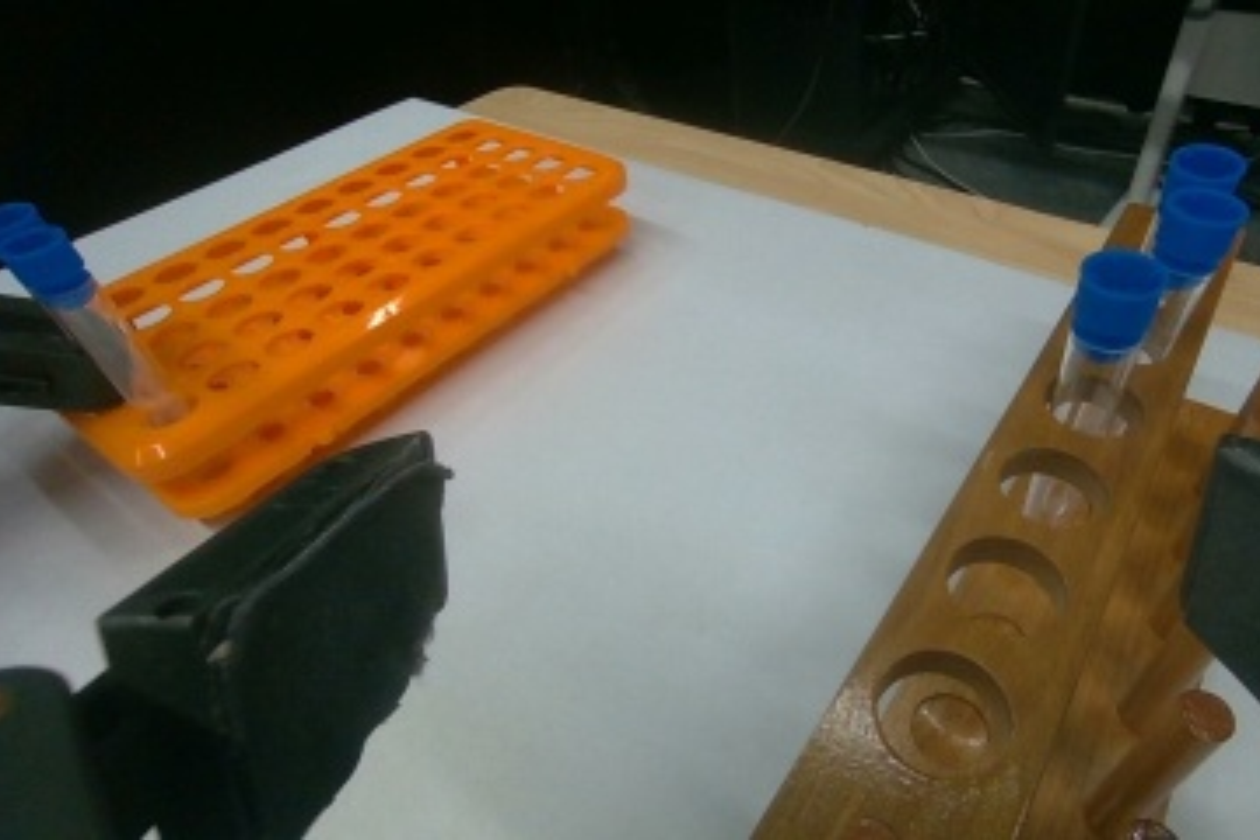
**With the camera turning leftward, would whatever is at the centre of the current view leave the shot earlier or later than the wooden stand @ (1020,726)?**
later

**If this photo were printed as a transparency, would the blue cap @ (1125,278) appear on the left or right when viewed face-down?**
left

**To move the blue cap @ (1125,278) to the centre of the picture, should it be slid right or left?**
left

